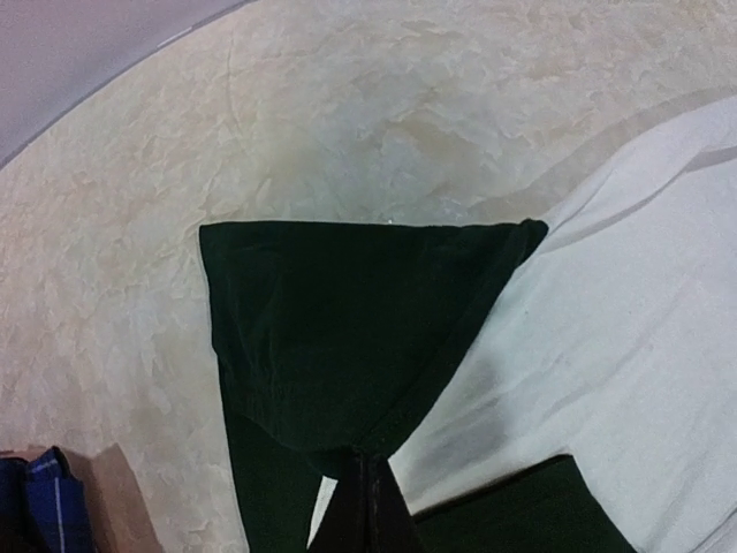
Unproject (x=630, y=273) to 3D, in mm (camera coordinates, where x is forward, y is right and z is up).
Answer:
(213, 170, -2)

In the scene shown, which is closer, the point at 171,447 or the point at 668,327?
the point at 668,327

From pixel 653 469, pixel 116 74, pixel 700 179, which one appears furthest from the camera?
pixel 116 74

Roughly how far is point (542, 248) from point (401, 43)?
187 mm

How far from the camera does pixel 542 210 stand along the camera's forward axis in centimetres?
23.1

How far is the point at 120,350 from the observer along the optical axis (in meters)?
0.27

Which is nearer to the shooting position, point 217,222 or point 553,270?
point 553,270

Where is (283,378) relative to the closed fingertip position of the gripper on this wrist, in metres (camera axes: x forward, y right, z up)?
(0.133, -0.049, -0.012)

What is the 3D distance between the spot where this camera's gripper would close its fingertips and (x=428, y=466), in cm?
14.6

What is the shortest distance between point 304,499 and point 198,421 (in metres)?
0.09

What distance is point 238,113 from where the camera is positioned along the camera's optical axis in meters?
0.28

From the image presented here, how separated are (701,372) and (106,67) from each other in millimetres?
610

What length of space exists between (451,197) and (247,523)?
263 mm

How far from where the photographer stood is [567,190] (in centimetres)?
22.9

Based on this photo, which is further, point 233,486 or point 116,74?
point 116,74

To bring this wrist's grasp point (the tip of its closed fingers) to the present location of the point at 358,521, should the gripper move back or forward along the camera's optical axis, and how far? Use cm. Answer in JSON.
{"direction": "back", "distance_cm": 2.9}

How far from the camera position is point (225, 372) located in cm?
25.0

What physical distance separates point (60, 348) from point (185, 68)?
0.29 metres

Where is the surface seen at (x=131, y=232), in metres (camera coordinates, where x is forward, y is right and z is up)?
(0.286, -0.194, 0.032)

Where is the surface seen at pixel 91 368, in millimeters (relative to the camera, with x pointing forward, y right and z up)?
(274, -235, -84)

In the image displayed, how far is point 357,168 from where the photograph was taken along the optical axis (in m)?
0.26

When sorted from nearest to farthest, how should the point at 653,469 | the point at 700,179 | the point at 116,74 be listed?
the point at 653,469
the point at 700,179
the point at 116,74

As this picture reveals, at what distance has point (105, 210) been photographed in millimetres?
297

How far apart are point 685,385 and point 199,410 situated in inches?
13.09

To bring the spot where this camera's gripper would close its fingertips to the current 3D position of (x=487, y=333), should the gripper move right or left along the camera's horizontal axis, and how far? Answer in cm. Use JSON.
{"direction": "right", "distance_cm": 7.2}

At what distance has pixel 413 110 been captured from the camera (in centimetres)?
25.8

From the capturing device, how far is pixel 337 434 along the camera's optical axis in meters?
0.21
